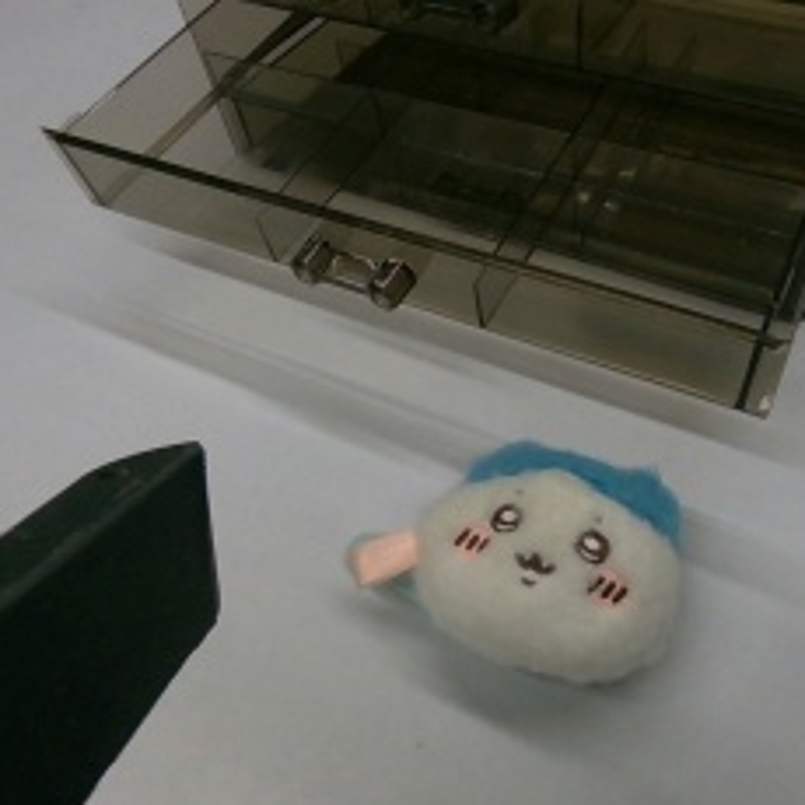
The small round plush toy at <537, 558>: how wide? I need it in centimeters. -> 6.4 cm or so.
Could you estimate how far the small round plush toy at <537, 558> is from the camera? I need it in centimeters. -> 16.6 cm from the camera.
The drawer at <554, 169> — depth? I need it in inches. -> 9.5 in, roughly.
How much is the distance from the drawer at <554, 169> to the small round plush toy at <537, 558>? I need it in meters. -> Roughly 0.133 m.
